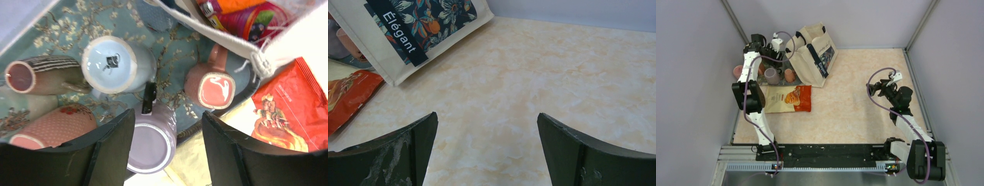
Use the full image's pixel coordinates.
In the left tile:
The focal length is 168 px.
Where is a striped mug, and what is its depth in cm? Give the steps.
Location: (38, 75)
Endpoints: (46, 55), (48, 95)
Apparent size = √((48 - 46)² + (95 - 55)²) = 40 px
Physical size ≈ 5.6 cm
Depth = focal length · physical size / apparent size = 168 · 5.6 / 40 = 23.5 cm
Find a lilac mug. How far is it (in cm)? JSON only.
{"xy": [153, 141], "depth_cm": 21.6}
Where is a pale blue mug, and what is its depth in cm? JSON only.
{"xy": [112, 64], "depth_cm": 19.7}
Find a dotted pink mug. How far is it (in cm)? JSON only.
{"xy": [54, 126], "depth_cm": 23.0}
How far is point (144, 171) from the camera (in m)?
0.222
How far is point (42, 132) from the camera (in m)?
0.215
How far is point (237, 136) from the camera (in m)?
0.088
